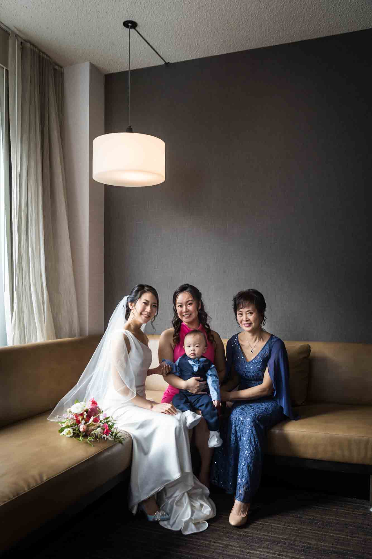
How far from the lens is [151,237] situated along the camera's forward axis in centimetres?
397

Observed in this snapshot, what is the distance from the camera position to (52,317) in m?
3.59

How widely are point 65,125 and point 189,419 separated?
2.64 m

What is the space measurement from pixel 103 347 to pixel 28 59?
7.36ft

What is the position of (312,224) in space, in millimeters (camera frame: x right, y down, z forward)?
(950, -416, 3525)

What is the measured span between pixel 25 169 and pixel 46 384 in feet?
5.05

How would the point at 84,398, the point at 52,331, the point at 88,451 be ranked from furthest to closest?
1. the point at 52,331
2. the point at 84,398
3. the point at 88,451

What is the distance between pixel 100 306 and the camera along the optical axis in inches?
159

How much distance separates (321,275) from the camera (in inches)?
137

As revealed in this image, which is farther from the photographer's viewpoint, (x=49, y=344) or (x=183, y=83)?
(x=183, y=83)

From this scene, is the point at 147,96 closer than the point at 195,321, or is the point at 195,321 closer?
the point at 195,321

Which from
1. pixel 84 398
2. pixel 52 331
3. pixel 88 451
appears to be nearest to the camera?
pixel 88 451

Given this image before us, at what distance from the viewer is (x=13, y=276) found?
332cm

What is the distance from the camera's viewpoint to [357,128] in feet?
11.3

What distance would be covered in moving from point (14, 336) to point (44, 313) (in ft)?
1.04

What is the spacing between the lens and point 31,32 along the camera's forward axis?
11.2ft

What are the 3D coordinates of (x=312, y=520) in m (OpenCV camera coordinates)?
(0.68, 1.30, 2.52)

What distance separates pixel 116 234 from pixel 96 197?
363mm

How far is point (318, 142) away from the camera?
3525mm

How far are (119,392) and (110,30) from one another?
2566 mm

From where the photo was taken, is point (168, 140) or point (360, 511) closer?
point (360, 511)

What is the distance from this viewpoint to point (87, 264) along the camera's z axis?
12.7 feet

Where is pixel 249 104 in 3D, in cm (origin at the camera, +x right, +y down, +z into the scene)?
(50, -139, 372)
